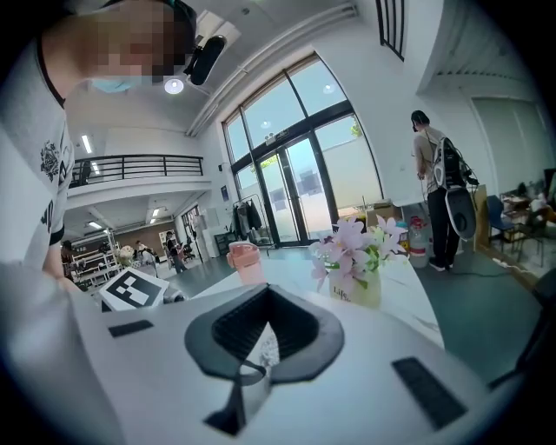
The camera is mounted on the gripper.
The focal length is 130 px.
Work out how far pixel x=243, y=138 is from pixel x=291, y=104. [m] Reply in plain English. Measured in 3D, the distance from pixel x=243, y=138 to pixel x=291, y=104 is 1.53 m.
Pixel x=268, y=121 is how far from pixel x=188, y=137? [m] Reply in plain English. The estimated distance from pixel x=268, y=121 to pixel x=188, y=137 is 3.03 m.
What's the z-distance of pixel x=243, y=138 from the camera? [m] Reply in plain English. Pixel x=243, y=138 has a depth from the camera of 3.20 m.
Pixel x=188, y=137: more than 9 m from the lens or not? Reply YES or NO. NO
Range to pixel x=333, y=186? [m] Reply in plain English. Pixel x=333, y=186 has a depth from the camera of 2.30 m.
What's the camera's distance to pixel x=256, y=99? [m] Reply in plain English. The camera depth at pixel x=256, y=99 is 2.68 m.
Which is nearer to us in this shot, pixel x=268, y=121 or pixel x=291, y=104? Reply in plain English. Between pixel x=268, y=121 and pixel x=291, y=104, the one more in the foreground is pixel x=291, y=104.
